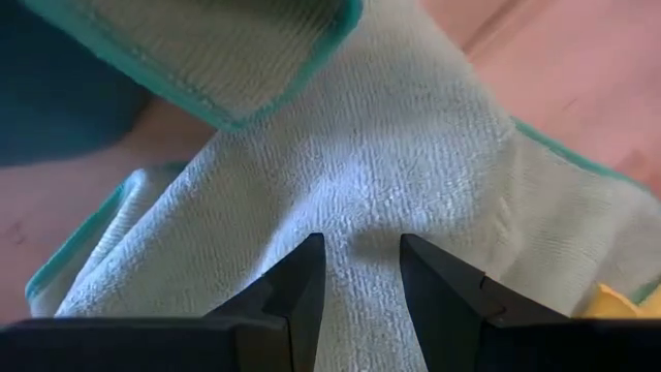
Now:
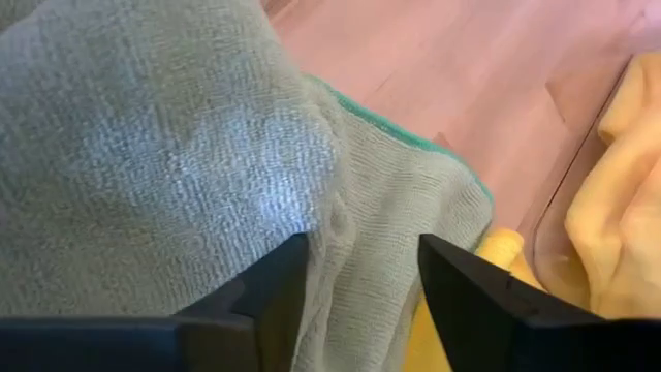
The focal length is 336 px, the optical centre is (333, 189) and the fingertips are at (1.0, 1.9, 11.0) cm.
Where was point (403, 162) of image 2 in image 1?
[576, 186]
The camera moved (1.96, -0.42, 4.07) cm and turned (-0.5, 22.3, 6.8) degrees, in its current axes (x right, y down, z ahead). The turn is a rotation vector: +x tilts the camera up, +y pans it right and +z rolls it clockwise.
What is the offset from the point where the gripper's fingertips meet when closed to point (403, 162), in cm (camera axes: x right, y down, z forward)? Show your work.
Match in image 1: (576, 186)
Lens distortion: too large to triangulate
Depth ≈ 15.3 cm
Right of the camera = (x - centre x) × depth / focal length = (403 - 333) × 15.3 / 336 = 3.2 cm
Down from the camera = (y - centre y) × depth / focal length = (162 - 189) × 15.3 / 336 = -1.2 cm
From the fingertips = (right, down, depth) - fingertips = (3.2, -1.2, 15.3) - (1.0, 1.9, 11.0) = (2.2, -3.1, 4.3) cm
Is that point where the fingertips would close? no
